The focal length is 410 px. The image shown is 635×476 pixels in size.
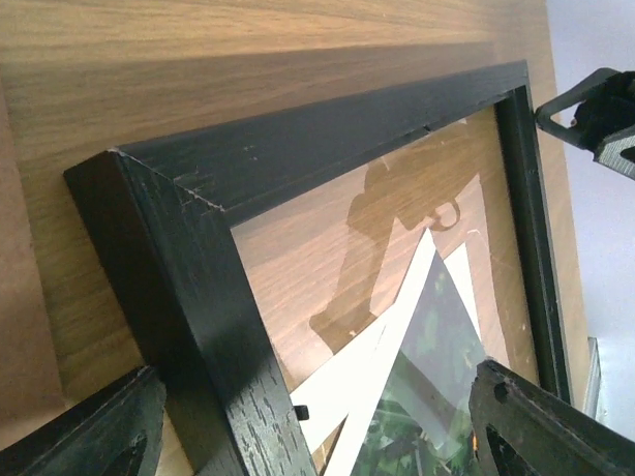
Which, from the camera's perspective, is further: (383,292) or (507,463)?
(383,292)

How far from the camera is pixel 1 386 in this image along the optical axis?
74 millimetres

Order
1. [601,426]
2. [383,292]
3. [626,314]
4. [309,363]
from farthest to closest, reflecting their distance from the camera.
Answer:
[626,314] > [383,292] > [309,363] > [601,426]

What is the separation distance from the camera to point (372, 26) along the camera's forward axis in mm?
189

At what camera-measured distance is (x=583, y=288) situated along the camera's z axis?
0.697 metres

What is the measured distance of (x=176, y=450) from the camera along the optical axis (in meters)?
0.101

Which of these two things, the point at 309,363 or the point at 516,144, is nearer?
the point at 309,363

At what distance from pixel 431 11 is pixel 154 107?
207 mm

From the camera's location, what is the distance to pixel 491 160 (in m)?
0.313

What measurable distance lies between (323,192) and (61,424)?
4.28 inches

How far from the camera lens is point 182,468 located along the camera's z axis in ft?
0.333

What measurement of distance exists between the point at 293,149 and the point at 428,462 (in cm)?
18.0

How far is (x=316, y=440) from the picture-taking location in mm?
141

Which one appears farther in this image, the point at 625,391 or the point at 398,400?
the point at 625,391

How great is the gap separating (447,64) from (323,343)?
20.0 cm

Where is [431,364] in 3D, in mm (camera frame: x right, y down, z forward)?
(60, 67, 213)

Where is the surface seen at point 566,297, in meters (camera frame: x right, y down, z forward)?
(0.329, 0.079, 0.534)

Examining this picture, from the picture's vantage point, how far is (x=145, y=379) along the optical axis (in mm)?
87

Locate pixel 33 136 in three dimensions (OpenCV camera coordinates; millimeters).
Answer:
(-58, -21, 82)

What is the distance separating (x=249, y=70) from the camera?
0.129 m

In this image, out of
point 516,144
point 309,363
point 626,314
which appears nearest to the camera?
point 309,363

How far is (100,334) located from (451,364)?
0.198 meters
